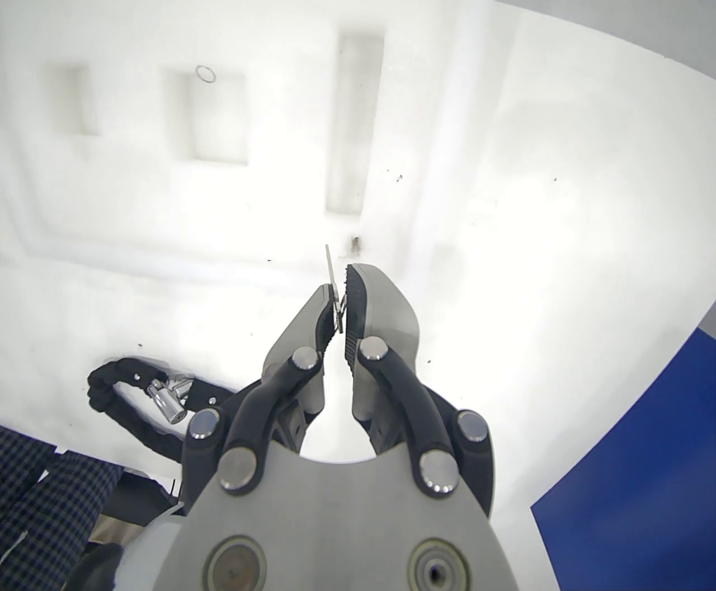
Is pixel (247, 210) more distant from the camera than 0.079 m? Reply YES or NO. Answer: YES
Is pixel (116, 235) more distant from the camera than 0.39 m? Reply YES or NO. Answer: NO
Is pixel (271, 275) more distant from the camera than 0.3 m? Reply YES or NO. Answer: NO
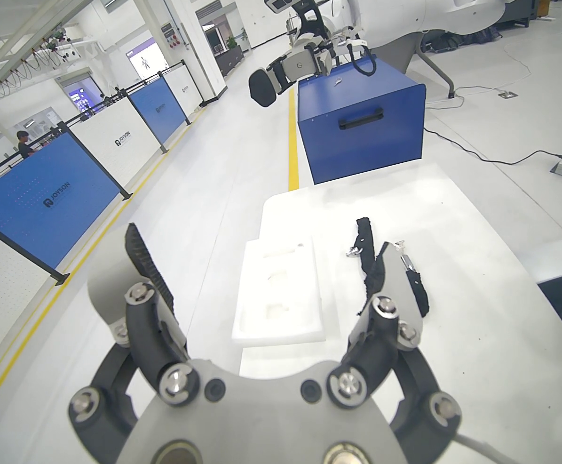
Is pixel (252, 27) more distant from the camera than 13 m? Reply YES or NO. Answer: NO
Is pixel (306, 337) more distant from the camera than 1 m? Reply YES or NO. Answer: NO
Is pixel (92, 224) more distant from the camera than 1 m? Reply YES or NO. Answer: YES
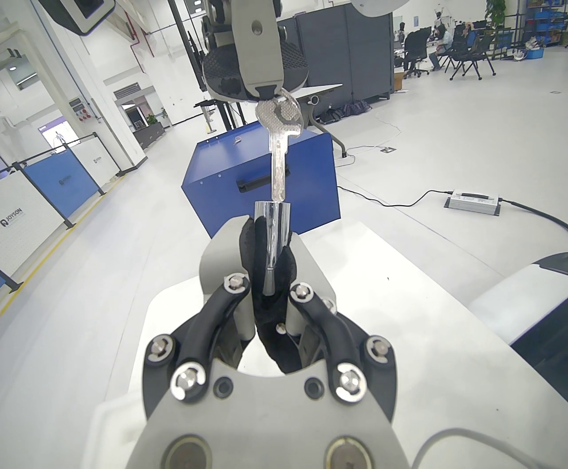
Is pixel (422, 96) more distant from the camera than 8.1 m? Reply YES or NO. Answer: NO
Is pixel (471, 77) more distant from the camera than 8 m? Reply YES or NO. Answer: NO
Is pixel (343, 148) more distant from the camera than 4.1 m? Reply YES or NO. Answer: NO
